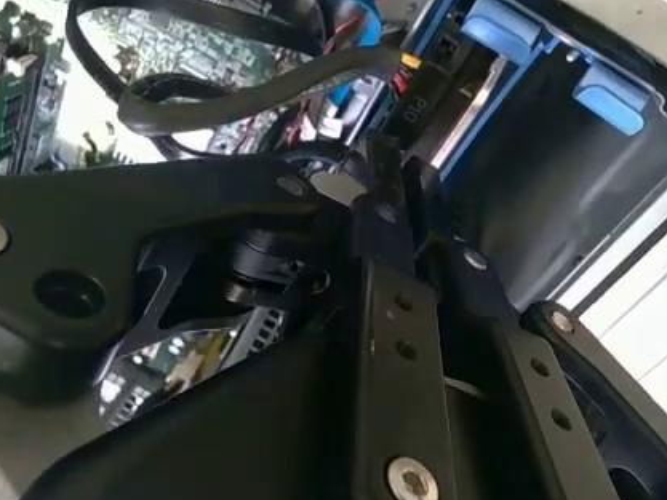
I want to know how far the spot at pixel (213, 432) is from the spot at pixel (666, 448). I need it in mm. Roughly 69 mm in a straight line.
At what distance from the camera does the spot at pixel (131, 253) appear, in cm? 8.3 cm or so.
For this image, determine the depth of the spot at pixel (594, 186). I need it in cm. That's 17.9 cm.
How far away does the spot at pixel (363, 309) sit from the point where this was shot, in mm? Around 90 mm.
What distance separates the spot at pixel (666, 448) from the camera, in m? Roughly 0.095 m.
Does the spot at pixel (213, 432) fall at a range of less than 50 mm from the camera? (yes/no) no
